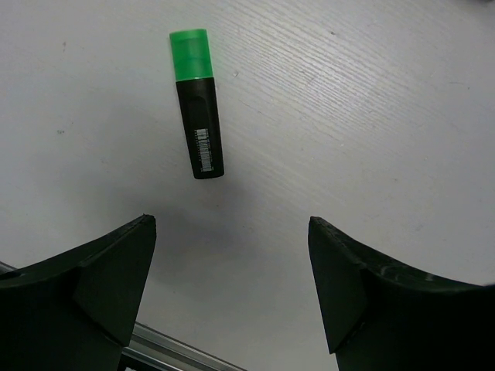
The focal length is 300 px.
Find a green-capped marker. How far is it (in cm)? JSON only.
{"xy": [193, 69], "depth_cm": 20.9}
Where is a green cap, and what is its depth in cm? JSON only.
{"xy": [189, 44], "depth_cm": 20.6}
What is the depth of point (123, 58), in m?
0.22
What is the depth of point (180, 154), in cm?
24.0
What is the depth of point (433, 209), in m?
0.25
